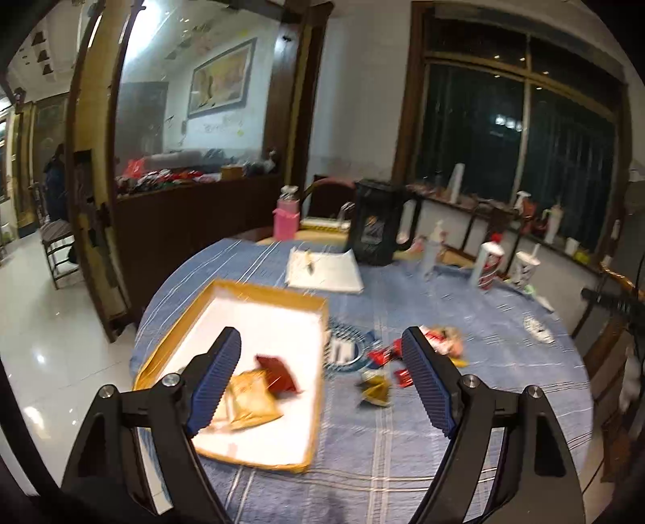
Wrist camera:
How much extra distance from the camera does the point at <265, 99> have compared with the point at <129, 262>?
0.51 m

How much extra distance from the camera does the point at <375, 138> have compared with the point at <167, 345>?
1.39 m

How much extra distance from the camera does the point at <299, 175> have compared with the point at <259, 308>?
1.48 m

Give me the depth of the point at <254, 61>.
1.31 m

Estimate the distance that separates the point at <259, 308> and the point at <299, 175>.
1.69 m

